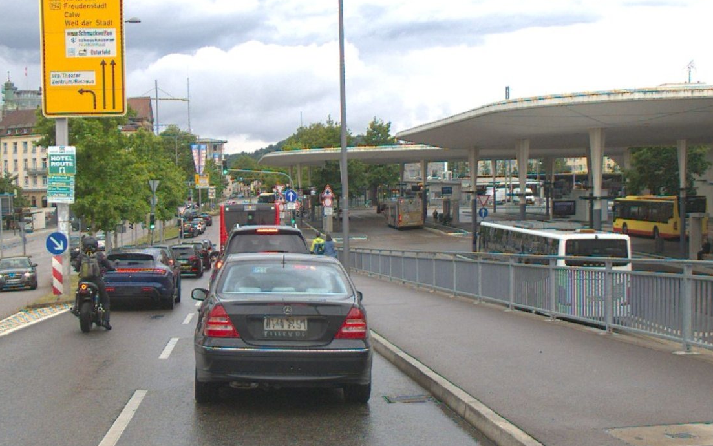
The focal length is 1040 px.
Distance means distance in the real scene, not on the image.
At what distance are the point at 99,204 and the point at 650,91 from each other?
2026 centimetres

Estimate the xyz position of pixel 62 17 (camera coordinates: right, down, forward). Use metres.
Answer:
(-8.11, -5.44, 28.34)

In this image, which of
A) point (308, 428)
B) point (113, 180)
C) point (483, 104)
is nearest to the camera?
point (308, 428)

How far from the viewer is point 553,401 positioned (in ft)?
29.6

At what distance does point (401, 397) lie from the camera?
34.2 ft

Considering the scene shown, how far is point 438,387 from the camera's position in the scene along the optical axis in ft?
35.2

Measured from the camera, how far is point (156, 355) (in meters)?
13.9

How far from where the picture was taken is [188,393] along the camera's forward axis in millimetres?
10492

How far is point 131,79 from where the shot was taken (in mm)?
28647

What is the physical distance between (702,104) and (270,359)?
3200cm

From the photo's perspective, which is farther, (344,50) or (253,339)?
(344,50)

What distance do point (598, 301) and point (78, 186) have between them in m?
27.4

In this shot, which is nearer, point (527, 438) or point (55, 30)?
point (527, 438)

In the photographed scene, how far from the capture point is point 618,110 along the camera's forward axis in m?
39.2

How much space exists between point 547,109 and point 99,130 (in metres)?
16.8

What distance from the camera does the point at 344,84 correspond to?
78.6 feet

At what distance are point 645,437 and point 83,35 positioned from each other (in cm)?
2394

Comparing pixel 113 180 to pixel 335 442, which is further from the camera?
pixel 113 180

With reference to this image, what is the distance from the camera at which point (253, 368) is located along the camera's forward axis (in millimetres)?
9064

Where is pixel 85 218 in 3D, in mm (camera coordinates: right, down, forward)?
(-10889, -186, 41200)

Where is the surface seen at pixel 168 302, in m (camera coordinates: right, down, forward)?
(-4.32, 1.73, 23.73)

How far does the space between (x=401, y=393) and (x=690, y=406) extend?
3.16 m

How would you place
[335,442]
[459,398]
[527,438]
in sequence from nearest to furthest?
[527,438]
[335,442]
[459,398]
